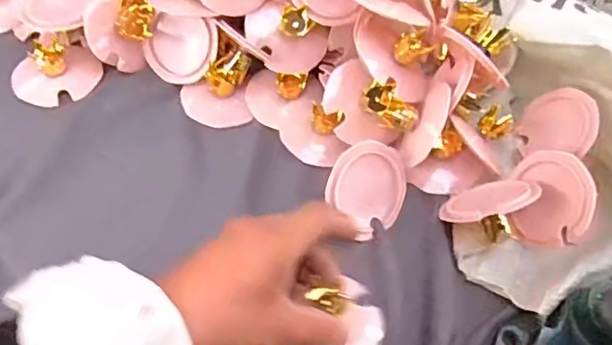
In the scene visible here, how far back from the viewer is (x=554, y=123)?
45.1 centimetres

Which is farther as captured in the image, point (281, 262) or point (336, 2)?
point (336, 2)

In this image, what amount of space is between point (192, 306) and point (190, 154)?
0.664ft

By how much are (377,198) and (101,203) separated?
215mm

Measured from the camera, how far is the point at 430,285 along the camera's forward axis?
15.32 inches

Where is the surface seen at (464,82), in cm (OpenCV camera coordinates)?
(12.2, -6.9, 40.4)

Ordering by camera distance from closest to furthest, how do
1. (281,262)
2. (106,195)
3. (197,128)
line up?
1. (281,262)
2. (106,195)
3. (197,128)

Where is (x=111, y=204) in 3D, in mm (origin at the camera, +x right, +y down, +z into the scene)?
(-150, 24, 406)

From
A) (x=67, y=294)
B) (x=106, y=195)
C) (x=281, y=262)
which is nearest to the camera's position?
(x=67, y=294)

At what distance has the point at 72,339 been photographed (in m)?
0.243

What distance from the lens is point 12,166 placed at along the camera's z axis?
406 mm

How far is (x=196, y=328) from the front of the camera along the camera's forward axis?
10.25 inches

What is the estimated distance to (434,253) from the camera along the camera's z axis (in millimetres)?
408

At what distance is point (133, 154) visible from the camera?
432 millimetres

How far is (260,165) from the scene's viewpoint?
444 mm

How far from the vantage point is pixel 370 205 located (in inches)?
16.38

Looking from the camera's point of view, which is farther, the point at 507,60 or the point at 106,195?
the point at 507,60

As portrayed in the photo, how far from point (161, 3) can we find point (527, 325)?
1.300 ft

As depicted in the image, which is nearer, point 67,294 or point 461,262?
point 67,294

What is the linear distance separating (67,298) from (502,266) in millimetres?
312

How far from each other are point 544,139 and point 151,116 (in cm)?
34.5

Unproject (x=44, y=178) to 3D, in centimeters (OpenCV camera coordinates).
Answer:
(-20.3, 0.5, 40.7)
